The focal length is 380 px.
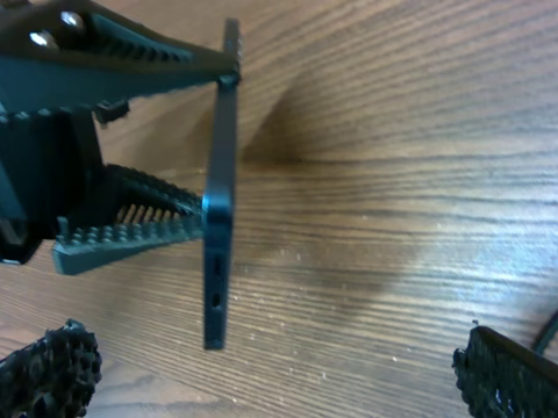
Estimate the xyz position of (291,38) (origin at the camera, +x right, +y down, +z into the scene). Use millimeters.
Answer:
(9, -126, 278)

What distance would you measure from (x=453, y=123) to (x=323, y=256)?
0.104 metres

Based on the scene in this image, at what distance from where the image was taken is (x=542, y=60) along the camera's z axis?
181mm

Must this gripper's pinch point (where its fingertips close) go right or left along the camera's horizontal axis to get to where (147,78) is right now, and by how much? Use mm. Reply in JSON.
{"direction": "left", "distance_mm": 46}

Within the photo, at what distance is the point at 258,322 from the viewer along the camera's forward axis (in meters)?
0.245

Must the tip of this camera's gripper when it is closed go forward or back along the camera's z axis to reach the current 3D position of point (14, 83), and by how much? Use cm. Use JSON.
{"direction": "forward", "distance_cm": 2.2}

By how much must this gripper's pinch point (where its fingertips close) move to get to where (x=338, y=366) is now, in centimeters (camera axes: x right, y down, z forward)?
(3.2, 5.3, 11.4)

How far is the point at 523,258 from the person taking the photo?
170 millimetres

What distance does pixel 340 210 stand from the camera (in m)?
0.228

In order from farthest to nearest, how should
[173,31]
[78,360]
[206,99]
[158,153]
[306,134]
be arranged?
1. [173,31]
2. [158,153]
3. [206,99]
4. [306,134]
5. [78,360]

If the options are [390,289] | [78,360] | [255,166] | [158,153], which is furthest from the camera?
[158,153]

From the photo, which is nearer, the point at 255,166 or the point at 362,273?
the point at 362,273

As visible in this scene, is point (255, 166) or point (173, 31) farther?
point (173, 31)

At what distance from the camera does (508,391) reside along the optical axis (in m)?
0.077

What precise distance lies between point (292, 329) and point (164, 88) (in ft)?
0.519

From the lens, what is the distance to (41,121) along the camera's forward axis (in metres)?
0.154

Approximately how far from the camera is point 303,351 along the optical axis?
0.223 metres

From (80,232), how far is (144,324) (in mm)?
154

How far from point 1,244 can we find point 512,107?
0.816ft

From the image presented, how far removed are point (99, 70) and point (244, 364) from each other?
0.194 meters

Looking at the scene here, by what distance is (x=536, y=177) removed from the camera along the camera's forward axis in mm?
173

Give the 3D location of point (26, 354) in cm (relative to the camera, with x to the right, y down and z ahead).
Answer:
(-4.9, 2.8, 7.4)

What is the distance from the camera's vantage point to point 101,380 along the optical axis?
324mm

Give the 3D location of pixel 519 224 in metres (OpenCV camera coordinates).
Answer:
(0.112, 0.007, 0.174)

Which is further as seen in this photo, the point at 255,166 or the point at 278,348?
the point at 255,166

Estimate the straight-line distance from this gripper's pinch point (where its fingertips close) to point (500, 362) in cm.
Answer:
4.9

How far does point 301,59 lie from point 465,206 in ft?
0.502
